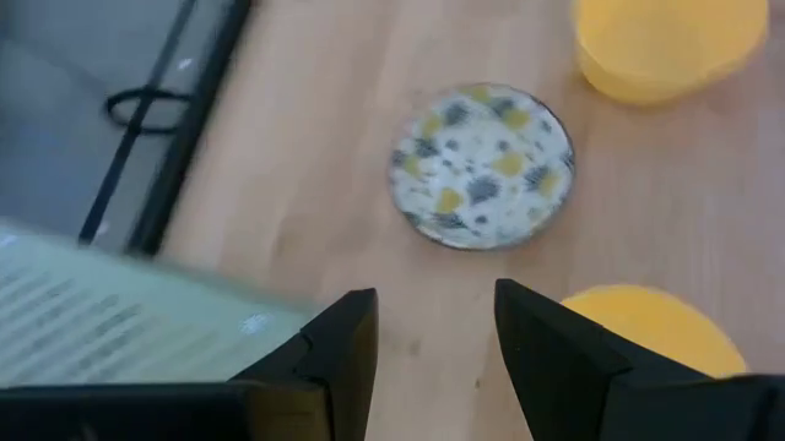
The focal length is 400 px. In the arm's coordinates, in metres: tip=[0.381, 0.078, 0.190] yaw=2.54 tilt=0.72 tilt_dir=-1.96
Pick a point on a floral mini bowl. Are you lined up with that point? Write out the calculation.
Floral mini bowl: at (483, 157)
Spot straight below the gripper: (460, 339)
Offset right in the image: about 0.026 m
Offset up in the image: about 0.135 m
Image right, in the arm's axes = (cos(yaw), sin(yaw)) = (cos(2.54), sin(2.54)) = (-0.824, 0.566)
Image up, in the arm's axes = (-sin(yaw), cos(yaw)) = (-0.566, -0.824)
Move = offset right * image right + offset up * image up = 0.026 * (-0.824, 0.566) + 0.135 * (-0.566, -0.824) = (-0.098, -0.097) m
Goal = tip + move = (0.381, 0.078) + (-0.098, -0.097) = (0.283, -0.019) m
Length of the move = sqrt((-0.098)^2 + (-0.097)^2) = 0.138 m
Lined up (within 0.02 m)? 0.138 >= 0.02, so no
